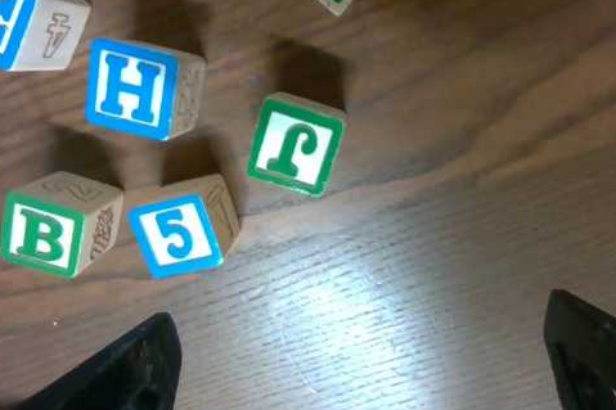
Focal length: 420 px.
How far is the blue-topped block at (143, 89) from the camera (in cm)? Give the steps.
True size ≈ 3.1 cm
Opposite edges: (136, 133), (151, 44)
Apparent size = √((151 - 136)² + (133 - 44)²) = 90 px
Depth = focal length × true size / apparent size = 420 × 3.1 / 90 = 14.5 cm
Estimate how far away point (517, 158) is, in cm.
18.4
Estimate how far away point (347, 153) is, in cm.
18.3
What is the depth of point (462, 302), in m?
0.204
